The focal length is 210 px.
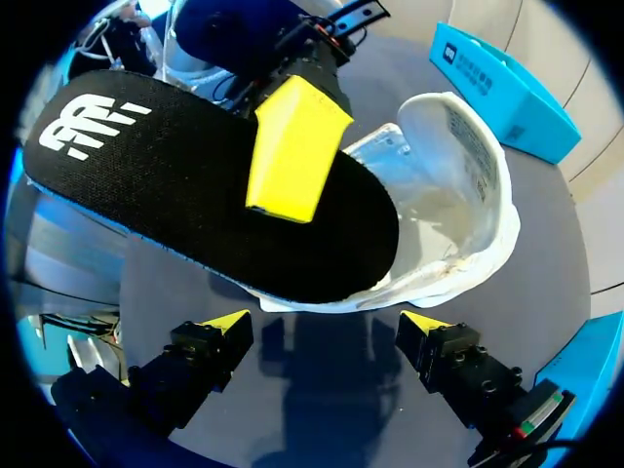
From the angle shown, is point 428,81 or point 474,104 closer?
point 474,104

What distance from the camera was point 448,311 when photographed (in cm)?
17.7

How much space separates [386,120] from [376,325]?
27.5 centimetres

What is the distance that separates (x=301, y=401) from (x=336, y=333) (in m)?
0.083

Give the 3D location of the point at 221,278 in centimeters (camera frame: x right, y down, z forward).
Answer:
(-11.2, 4.1, 19.8)

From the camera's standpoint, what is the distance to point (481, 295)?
179mm

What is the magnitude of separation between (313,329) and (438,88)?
0.494 meters

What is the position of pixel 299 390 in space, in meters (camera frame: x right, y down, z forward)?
(-0.026, 0.148, 0.161)

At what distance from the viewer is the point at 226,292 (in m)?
0.193

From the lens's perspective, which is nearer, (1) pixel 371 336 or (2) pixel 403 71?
(1) pixel 371 336

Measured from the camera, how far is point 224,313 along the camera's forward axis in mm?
187

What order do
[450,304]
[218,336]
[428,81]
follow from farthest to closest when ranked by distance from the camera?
[428,81], [450,304], [218,336]

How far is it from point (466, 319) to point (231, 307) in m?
0.251

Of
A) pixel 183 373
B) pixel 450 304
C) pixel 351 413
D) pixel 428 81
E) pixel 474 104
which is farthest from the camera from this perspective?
pixel 428 81

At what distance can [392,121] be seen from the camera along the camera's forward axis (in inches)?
10.18

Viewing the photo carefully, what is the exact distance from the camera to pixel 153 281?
198 mm

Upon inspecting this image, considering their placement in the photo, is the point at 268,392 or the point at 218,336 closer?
the point at 218,336

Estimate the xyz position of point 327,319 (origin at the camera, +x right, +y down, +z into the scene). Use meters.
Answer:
(0.001, 0.075, 0.183)

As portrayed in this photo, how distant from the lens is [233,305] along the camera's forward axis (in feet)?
0.620

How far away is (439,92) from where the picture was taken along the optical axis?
0.294m

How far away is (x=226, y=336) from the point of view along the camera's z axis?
76mm

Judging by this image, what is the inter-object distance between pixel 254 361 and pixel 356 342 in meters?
0.103

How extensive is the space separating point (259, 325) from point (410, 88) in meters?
0.457
